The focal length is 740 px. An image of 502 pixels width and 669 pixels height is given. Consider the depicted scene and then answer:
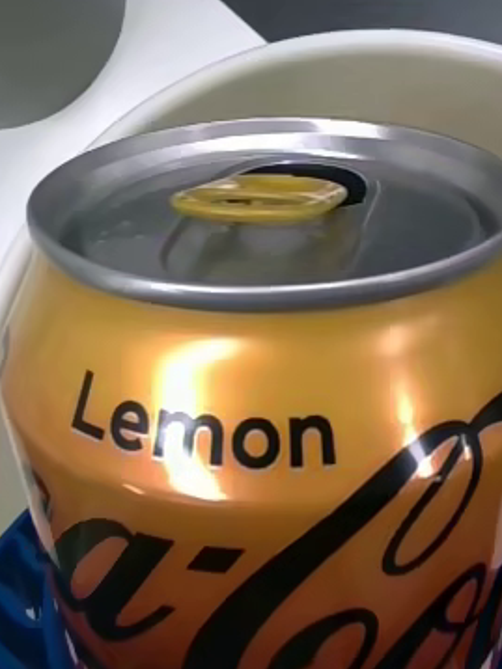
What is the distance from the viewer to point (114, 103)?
1.449ft

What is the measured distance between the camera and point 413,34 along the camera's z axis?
18.0cm

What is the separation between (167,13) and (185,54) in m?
0.030

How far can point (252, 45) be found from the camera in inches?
16.92

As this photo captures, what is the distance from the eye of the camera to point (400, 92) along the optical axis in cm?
20.1

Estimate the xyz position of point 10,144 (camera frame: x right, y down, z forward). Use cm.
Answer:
(-15.1, -12.0, 45.7)

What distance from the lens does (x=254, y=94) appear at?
19.4 centimetres

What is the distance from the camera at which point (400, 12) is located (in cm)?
42.9

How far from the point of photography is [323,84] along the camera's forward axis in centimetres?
19.6

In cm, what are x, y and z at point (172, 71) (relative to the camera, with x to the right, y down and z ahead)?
(-4.8, -16.1, 43.6)

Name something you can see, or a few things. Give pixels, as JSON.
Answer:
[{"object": "Coca-Cola Lemon can", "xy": [271, 463]}]

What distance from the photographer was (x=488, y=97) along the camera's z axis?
19.6 centimetres
